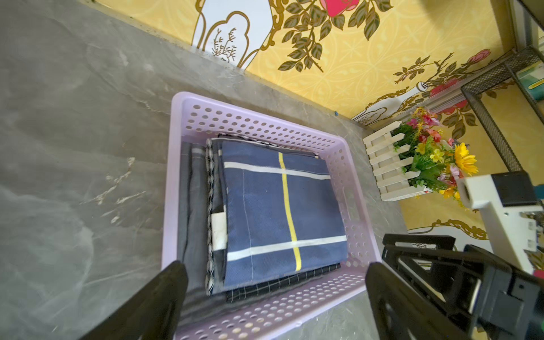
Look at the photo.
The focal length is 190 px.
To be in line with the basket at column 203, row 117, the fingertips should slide 9.8 centimeters to the left.
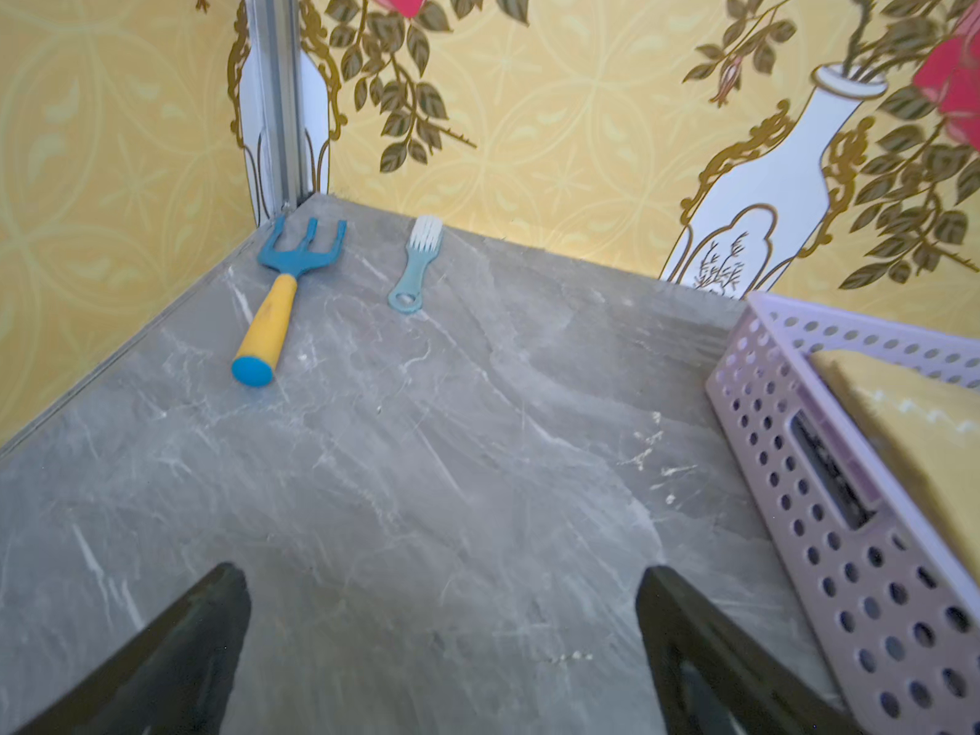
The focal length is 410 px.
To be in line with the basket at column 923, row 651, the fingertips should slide 19.2 centimeters to the right.
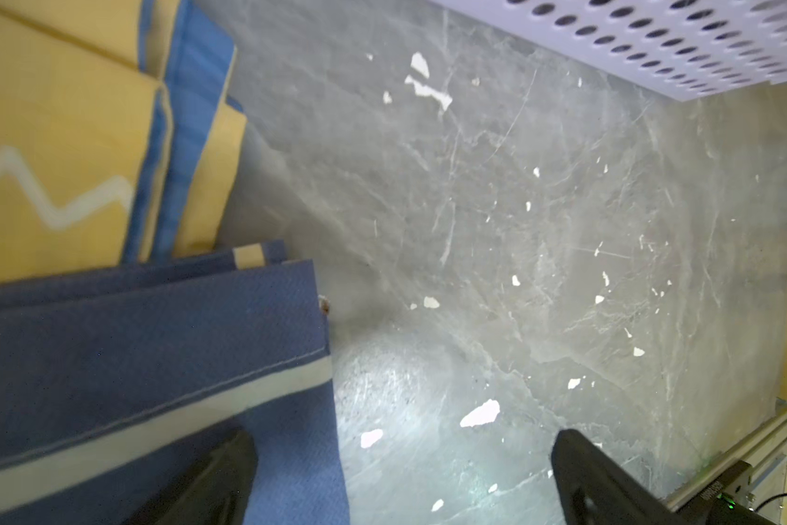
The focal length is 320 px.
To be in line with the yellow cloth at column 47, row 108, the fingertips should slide 7.5 centimeters to the left.
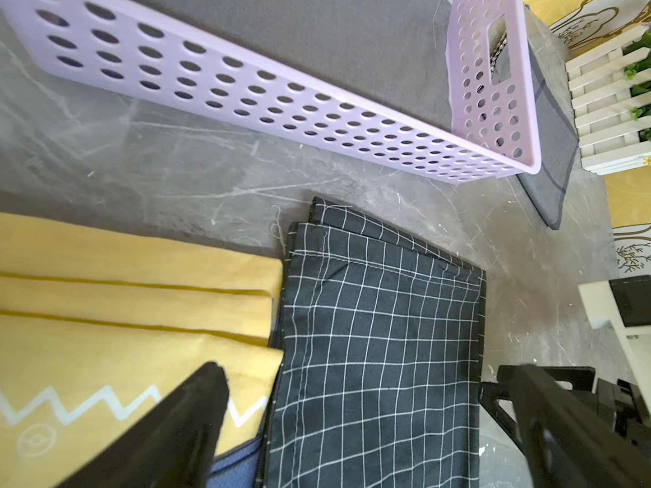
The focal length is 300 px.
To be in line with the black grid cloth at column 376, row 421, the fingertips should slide 0.8 centimeters to the right.
